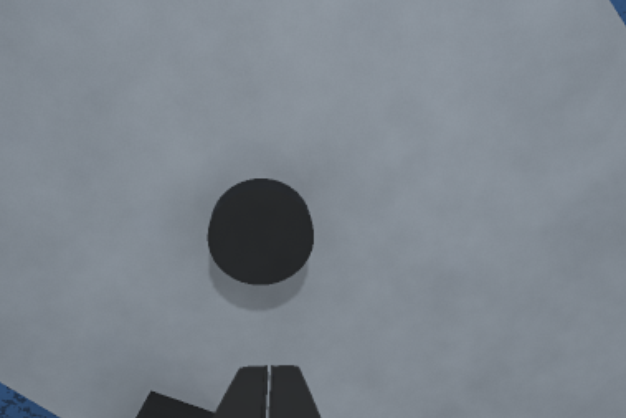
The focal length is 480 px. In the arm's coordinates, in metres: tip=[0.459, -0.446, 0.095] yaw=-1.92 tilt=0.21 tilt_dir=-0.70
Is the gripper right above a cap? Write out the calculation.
Cap: pixel (260, 232)
Going straight down, the gripper lands at: (265, 211)
Gap right in the picture ≈ -0.003 m
Gap up in the picture ≈ -0.012 m
Picture right, in the arm's axes = (cos(yaw), sin(yaw)) = (cos(-1.92), sin(-1.92)) = (-0.342, -0.940)
Picture up, in the arm's axes = (-sin(yaw), cos(yaw)) = (0.940, -0.342)
Move = gap right · picture right + gap up · picture up = -0.003 · (-0.342, -0.940) + (-0.012) · (0.940, -0.342) = (-0.010, 0.007) m
New position = tip + move = (0.459, -0.446) + (-0.010, 0.007) = (0.449, -0.439) m
Length of the move = √((-0.010)² + 0.007²) = 0.012 m
Lined up (within 0.02 m)? 0.012 < 0.02, so yes
